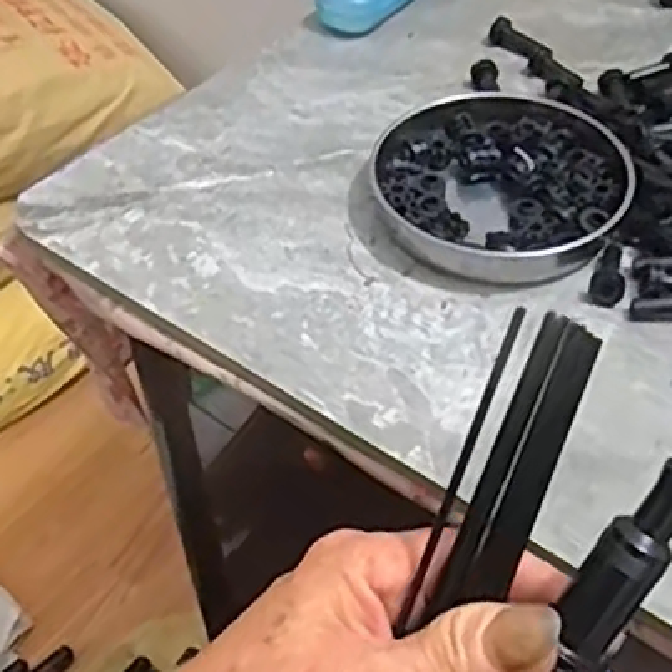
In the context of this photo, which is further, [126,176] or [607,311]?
[126,176]

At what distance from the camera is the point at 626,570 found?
0.247 metres

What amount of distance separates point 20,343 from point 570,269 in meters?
1.051

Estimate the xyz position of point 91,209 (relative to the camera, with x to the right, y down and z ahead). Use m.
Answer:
(-0.138, -0.072, 0.545)

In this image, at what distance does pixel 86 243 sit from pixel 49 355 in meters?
0.938

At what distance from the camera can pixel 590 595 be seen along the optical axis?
0.251 meters

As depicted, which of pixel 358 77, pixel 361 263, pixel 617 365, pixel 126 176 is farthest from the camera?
pixel 358 77

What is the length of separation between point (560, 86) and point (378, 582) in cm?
42.7

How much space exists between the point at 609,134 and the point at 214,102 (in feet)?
0.820

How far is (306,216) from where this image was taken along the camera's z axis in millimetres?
537

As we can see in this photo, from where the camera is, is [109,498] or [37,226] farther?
[109,498]

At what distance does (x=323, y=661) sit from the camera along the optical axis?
254 millimetres

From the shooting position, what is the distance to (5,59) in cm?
124.4

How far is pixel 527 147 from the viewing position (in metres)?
0.543

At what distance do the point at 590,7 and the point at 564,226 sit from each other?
28.8 cm

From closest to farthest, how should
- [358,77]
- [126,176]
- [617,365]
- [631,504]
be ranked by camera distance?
[631,504]
[617,365]
[126,176]
[358,77]

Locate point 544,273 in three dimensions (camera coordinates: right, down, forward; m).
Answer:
(0.110, -0.033, 0.497)

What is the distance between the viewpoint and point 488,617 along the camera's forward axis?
0.259 metres

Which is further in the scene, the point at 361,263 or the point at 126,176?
the point at 126,176

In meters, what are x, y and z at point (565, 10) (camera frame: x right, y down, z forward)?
(0.173, -0.245, 0.700)

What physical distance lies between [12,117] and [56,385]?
41.5 cm

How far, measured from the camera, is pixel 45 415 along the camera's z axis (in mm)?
1478

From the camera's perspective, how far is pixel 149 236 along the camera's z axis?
52.7 cm
